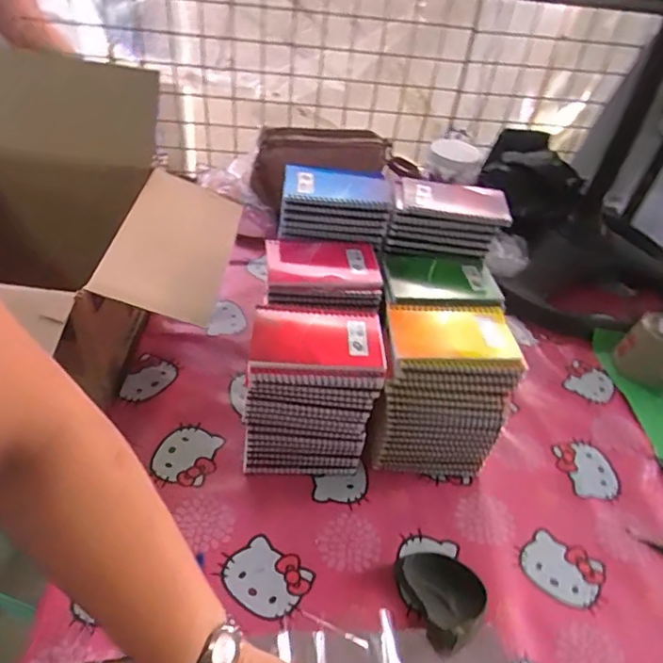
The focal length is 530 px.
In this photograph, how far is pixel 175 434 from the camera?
649 mm

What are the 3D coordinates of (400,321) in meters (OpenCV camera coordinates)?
(0.077, -0.011, 0.595)

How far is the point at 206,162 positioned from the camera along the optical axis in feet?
3.687

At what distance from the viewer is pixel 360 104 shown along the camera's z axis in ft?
3.504

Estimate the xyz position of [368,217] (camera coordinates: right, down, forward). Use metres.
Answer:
(0.047, -0.143, 0.669)

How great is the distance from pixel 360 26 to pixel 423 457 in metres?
0.822

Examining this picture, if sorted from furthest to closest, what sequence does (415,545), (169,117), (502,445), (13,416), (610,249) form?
(169,117) > (610,249) > (502,445) > (415,545) > (13,416)

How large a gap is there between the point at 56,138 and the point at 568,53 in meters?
0.986

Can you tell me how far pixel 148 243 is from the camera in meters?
0.692

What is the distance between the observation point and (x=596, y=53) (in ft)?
3.599

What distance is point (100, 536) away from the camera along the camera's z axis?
0.304 meters

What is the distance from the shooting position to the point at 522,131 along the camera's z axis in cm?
109.8

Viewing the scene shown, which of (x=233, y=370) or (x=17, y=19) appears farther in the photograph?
(x=17, y=19)

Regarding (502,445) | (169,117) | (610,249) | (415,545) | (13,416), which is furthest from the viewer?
(169,117)

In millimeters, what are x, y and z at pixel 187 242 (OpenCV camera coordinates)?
(-193, -120, 719)

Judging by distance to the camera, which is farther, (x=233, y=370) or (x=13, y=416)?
(x=233, y=370)

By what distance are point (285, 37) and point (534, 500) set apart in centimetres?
88.4

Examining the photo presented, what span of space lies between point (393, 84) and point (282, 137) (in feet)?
0.872

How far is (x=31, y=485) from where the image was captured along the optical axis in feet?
0.941

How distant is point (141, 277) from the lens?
2.088 feet

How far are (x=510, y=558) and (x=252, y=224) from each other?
27.95 inches

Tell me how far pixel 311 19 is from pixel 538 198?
54.9 cm
